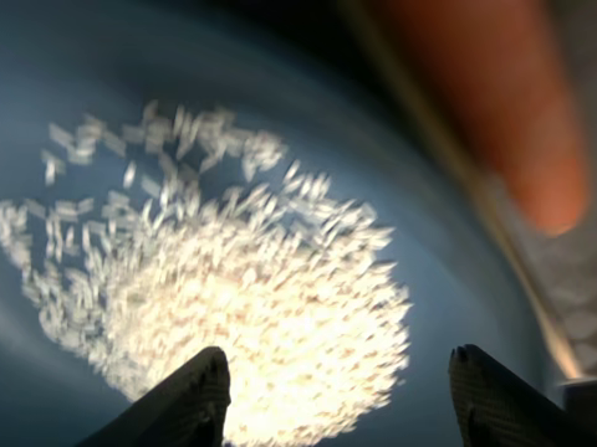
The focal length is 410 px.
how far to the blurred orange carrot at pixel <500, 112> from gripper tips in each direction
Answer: 2 inches right, 2 inches up and 1 inch forward in the hand's frame.
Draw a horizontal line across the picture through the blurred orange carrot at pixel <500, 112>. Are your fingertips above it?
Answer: No.
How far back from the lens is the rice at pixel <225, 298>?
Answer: The camera is 5 inches from the rice at pixel <225, 298>.
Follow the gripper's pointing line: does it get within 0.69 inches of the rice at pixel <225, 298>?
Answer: no
